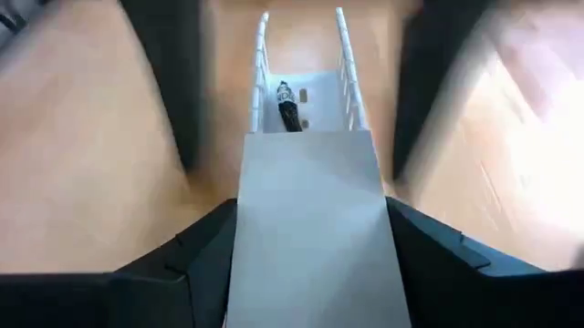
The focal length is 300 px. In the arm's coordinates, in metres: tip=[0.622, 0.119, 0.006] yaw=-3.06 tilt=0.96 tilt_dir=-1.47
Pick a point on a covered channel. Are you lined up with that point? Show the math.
Covered channel: pixel (310, 210)
Spot straight below the gripper: (320, 214)
Error right in the picture ≈ -0.003 m
Error up in the picture ≈ -0.006 m
Picture right, in the arm's axes = (cos(yaw), sin(yaw)) = (cos(-3.06), sin(-3.06)) = (-0.997, -0.082)
Picture up, in the arm's axes = (-sin(yaw), cos(yaw)) = (0.082, -0.997)
Move = error right · picture right + error up · picture up = -0.003 · (-0.997, -0.082) + (-0.006) · (0.082, -0.997) = (0.002, 0.006) m
Goal = tip + move = (0.622, 0.119) + (0.002, 0.006) = (0.624, 0.125) m
Length of the move = √(0.002² + 0.006²) = 0.006 m
Lined up (within 0.02 m)? 0.006 < 0.02, so yes
